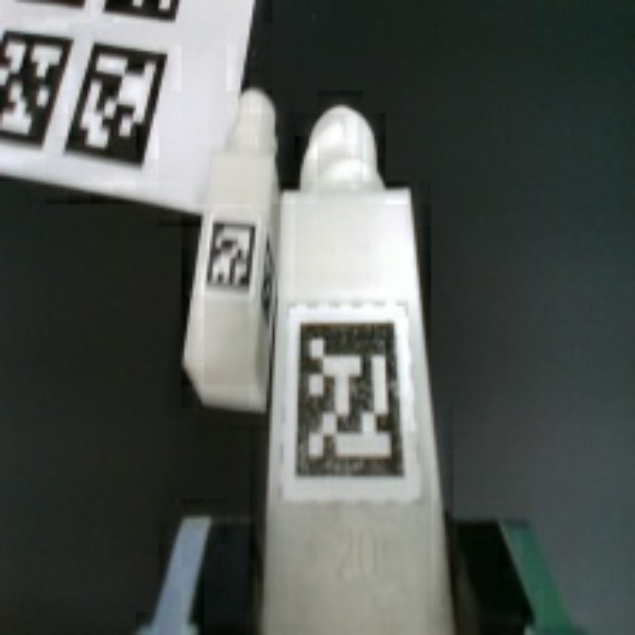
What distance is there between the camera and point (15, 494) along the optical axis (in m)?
0.204

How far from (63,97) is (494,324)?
24.9 centimetres

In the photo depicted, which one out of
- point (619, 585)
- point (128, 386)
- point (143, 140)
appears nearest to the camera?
point (619, 585)

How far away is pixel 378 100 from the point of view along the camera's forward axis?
0.252 m

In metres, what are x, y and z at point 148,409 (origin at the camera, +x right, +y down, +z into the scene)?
(-0.082, 0.026, 0.211)

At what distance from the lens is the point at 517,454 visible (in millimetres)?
200

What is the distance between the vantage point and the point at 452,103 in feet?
0.819

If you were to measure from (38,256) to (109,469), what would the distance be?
82mm

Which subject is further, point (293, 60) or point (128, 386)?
point (293, 60)

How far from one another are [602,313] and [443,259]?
7.5 cm

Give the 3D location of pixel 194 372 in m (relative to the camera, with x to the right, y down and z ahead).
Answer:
(-0.053, 0.014, 0.187)

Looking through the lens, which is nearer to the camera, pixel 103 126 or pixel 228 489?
pixel 228 489

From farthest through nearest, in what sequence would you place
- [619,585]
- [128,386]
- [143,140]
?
[143,140]
[128,386]
[619,585]

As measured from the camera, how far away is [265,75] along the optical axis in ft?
0.853

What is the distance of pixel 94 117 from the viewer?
0.257m

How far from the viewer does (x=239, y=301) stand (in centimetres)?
19.1

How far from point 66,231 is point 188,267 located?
6.8 cm

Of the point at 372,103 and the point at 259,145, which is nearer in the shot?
the point at 259,145

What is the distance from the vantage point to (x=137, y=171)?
0.246 m

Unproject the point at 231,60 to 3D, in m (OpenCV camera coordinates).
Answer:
(-0.053, -0.083, 0.263)

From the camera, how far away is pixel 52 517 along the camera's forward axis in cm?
20.0

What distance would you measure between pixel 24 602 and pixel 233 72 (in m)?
0.181
